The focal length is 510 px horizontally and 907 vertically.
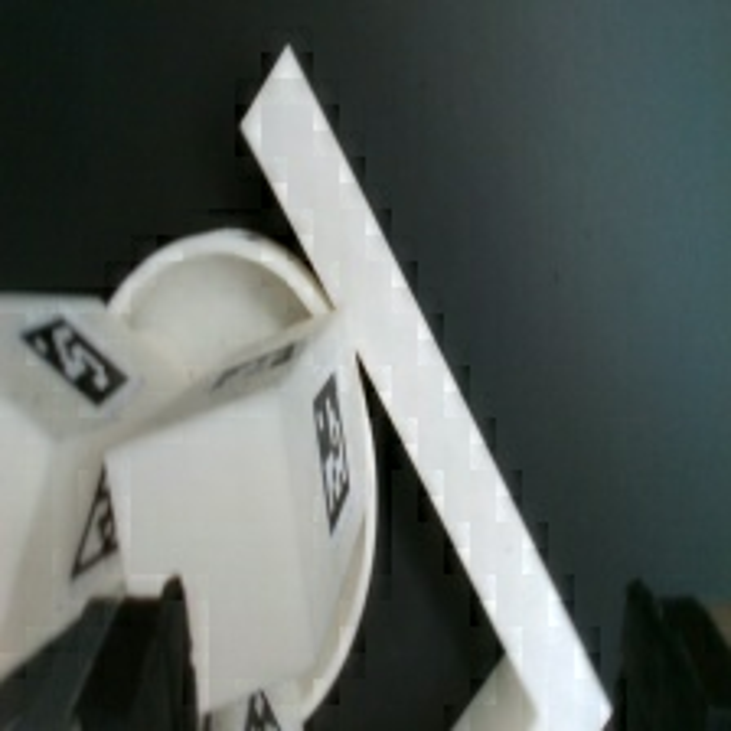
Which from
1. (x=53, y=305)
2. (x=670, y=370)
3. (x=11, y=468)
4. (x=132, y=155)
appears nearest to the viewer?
(x=11, y=468)

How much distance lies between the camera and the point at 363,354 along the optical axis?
0.542 feet

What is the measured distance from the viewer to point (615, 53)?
0.626 feet

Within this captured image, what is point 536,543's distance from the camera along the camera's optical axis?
0.683 ft

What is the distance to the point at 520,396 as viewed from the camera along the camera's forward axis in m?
0.202

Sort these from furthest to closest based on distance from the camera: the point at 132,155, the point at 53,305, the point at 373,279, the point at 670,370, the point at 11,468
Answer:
the point at 670,370 > the point at 132,155 > the point at 373,279 > the point at 53,305 > the point at 11,468

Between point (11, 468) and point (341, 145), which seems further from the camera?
point (341, 145)

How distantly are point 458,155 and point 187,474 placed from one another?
4.92 inches

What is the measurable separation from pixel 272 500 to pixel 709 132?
0.611 feet

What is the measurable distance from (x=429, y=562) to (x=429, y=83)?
0.104 m

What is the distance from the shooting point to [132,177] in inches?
7.27

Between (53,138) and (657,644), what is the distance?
0.198 meters

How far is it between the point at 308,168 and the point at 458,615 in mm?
118

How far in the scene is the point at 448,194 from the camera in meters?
0.192

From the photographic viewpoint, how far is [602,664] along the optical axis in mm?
215

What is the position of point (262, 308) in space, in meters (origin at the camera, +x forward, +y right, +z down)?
(0.182, -0.038, -0.010)

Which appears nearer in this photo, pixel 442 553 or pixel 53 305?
pixel 53 305

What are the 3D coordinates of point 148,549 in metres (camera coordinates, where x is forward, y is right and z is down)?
(0.104, -0.045, 0.021)

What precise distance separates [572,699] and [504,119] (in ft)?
0.394

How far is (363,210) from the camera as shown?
160 mm

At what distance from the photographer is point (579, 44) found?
0.622ft

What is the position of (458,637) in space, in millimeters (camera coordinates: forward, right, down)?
(210, 36, 64)

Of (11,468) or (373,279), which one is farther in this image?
(373,279)
